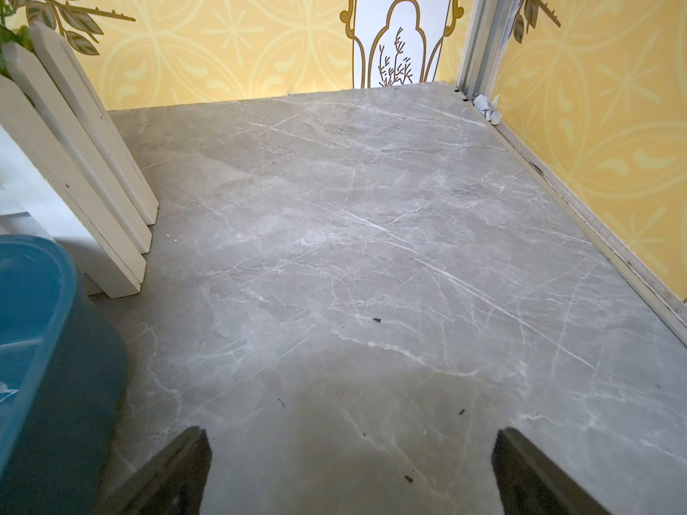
[request] Determine how far the end effector tips are from the glossy teal plastic storage box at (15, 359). Round it.
[reply] roughly 20 cm
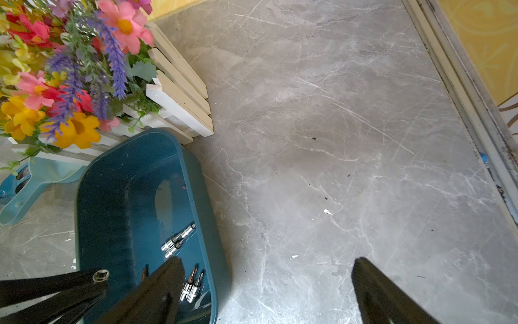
[request] Determine how far the end effector tips are from the glossy teal plastic storage box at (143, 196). Round it.
[reply] roughly 28 cm
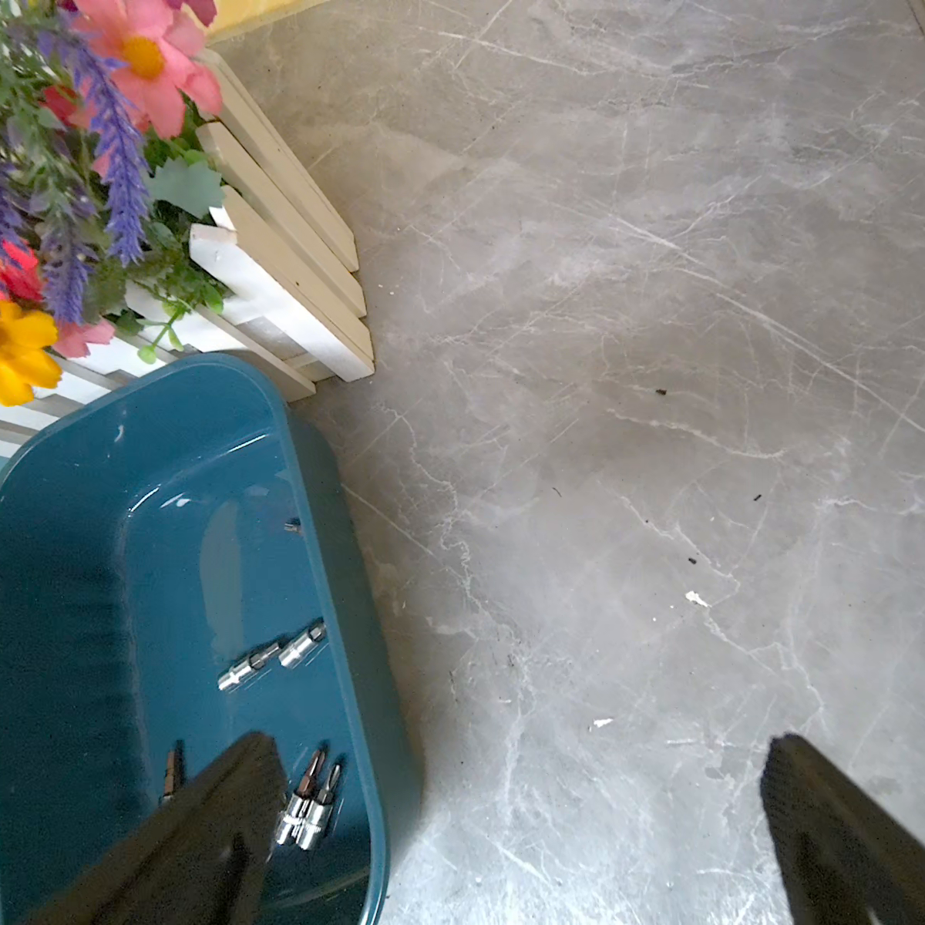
[request] Determine how far the end effector tips are from the glossy teal plastic storage box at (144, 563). Round it.
[reply] roughly 29 cm
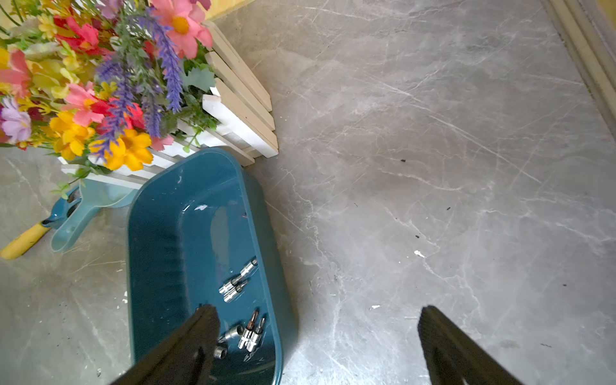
[request] Determine how far the end effector tips are from the glossy teal plastic storage box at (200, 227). Round it.
[reply] roughly 27 cm
